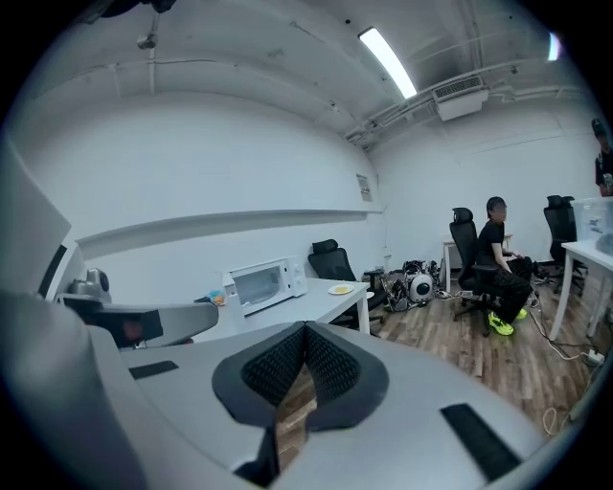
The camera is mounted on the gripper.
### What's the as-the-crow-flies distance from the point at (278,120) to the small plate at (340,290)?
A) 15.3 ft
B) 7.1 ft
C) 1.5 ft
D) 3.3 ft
B

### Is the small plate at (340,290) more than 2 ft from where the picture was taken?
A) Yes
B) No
A

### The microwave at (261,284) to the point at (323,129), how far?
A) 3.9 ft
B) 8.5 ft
B

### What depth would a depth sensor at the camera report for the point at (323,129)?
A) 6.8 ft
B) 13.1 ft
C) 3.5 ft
A

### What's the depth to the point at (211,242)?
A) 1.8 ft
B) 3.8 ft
B

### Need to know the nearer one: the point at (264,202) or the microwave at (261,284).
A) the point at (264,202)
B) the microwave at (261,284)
B

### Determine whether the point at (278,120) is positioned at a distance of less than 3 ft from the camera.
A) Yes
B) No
B

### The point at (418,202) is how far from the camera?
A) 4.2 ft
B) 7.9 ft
B

